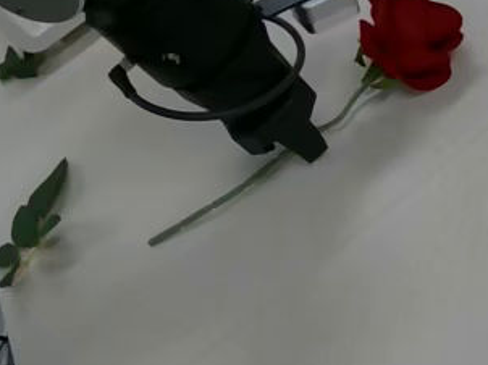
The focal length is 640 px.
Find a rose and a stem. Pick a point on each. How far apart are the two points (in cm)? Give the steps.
Rose: at (414, 39), depth ≈ 47.9 cm
Stem: at (344, 112), depth ≈ 52.6 cm
Difference across the image ≈ 7.1 cm
Depth difference = 52.6 - 47.9 = 4.7 cm
Straight-line distance = √(difference across the image² + depth difference²) = √(7.1² + 4.7²) = 8.5 cm
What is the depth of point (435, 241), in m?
0.430
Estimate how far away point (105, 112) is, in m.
0.664
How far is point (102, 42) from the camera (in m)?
0.746
